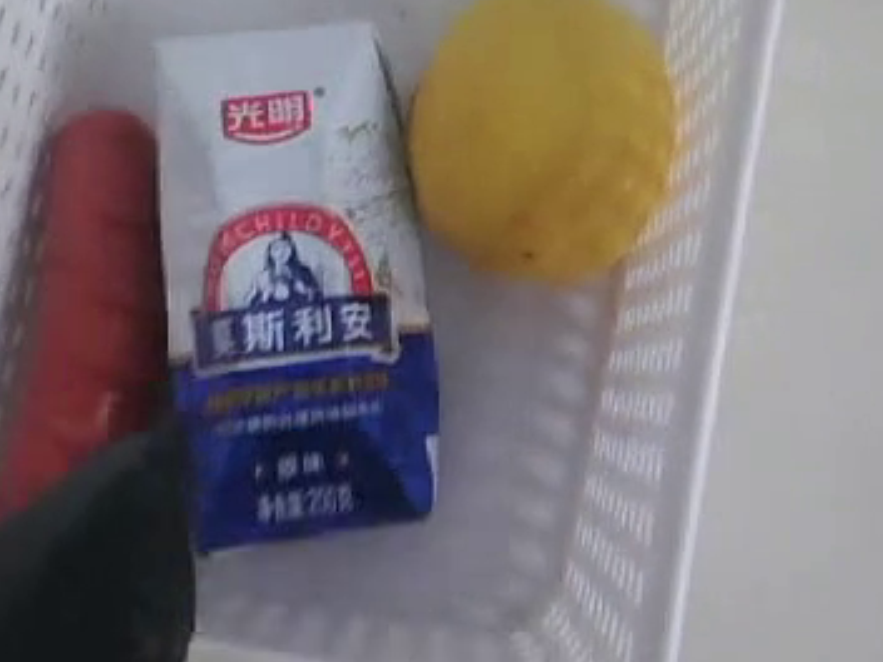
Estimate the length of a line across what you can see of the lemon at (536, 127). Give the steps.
Actual size ~ 5.1 cm
Opposite edges: (418, 101), (670, 157)
Apparent size = sqrt((670 - 418)**2 + (157 - 101)**2) = 258 px
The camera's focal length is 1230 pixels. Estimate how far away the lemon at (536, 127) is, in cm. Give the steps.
Depth = focal length * actual size / apparent size = 1230 * 5.1 / 258 = 24.3 cm
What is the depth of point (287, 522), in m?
0.23
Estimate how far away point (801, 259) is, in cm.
29.1
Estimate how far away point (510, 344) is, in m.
0.28
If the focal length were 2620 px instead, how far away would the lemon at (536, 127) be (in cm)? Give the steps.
Depth = focal length * actual size / apparent size = 2620 * 5.1 / 258 = 51.8 cm
